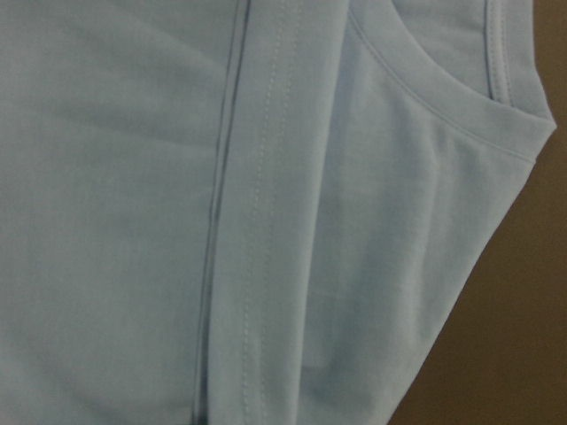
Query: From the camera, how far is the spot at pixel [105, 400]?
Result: The depth is 14.4 cm.
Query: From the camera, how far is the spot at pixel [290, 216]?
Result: The depth is 15.8 cm.
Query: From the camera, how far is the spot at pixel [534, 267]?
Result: The depth is 17.8 cm.
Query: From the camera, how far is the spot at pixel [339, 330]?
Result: The depth is 16.0 cm.
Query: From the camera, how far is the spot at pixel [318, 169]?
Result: The depth is 16.0 cm.
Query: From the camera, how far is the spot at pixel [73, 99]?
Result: The depth is 14.7 cm.
